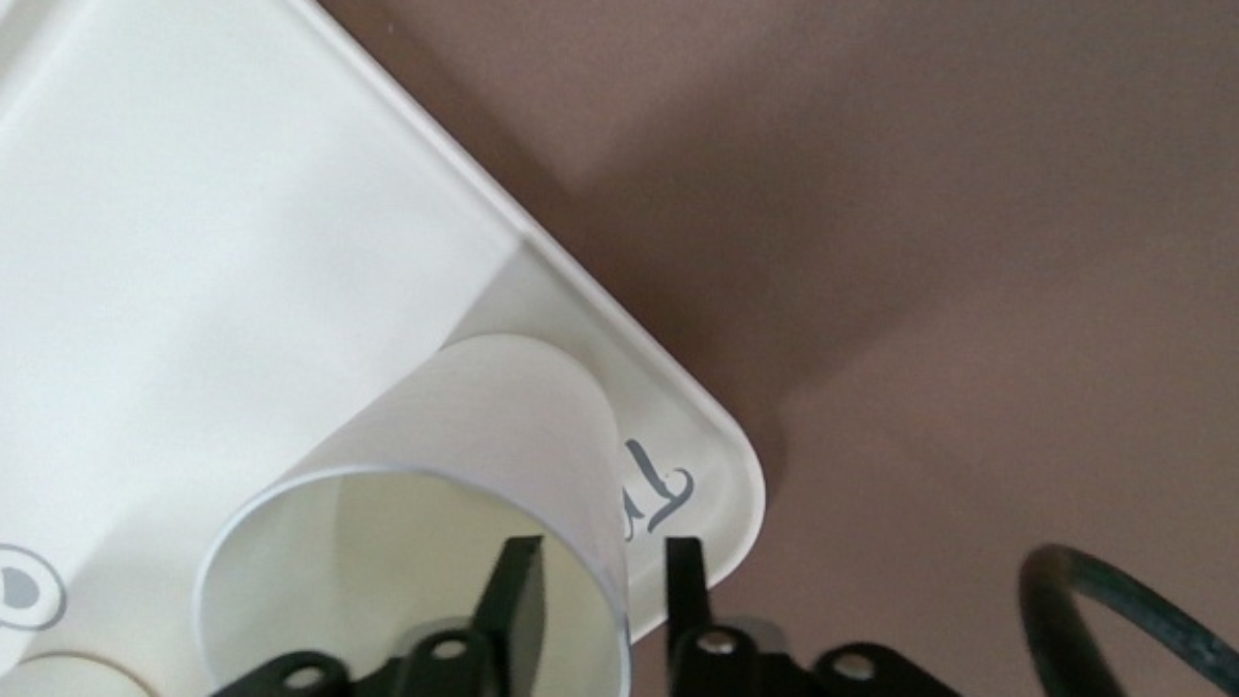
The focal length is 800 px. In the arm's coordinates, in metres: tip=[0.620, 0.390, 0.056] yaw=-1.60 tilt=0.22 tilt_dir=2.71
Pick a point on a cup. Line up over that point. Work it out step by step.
Cup: pixel (433, 472)
Going straight down, the gripper lands at: (601, 580)
Offset right in the image ≈ -0.021 m
Offset up in the image ≈ 0.042 m
Image right, in the arm's axes = (cos(yaw), sin(yaw)) = (cos(-1.60), sin(-1.60)) = (-0.029, -1.000)
Image up, in the arm's axes = (-sin(yaw), cos(yaw)) = (1.000, -0.029)
Move = offset right × image right + offset up × image up = -0.021 × (-0.029, -1.000) + 0.042 × (1.000, -0.029) = (0.043, 0.020) m
New position = tip + move = (0.620, 0.390) + (0.043, 0.020) = (0.663, 0.410) m
Length of the move = √(0.043² + 0.020²) = 0.047 m
Lined up before the move (within 0.02 m)? 0.047 ≥ 0.02, so no
